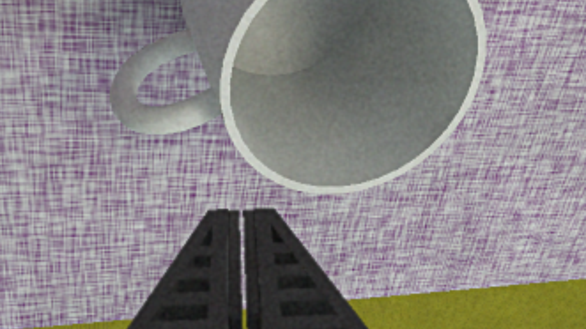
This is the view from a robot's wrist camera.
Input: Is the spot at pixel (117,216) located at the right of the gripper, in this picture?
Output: no
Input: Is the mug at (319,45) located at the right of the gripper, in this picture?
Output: yes
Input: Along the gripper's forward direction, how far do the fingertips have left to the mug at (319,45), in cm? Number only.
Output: 18.2
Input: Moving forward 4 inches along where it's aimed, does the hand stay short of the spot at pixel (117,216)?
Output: yes
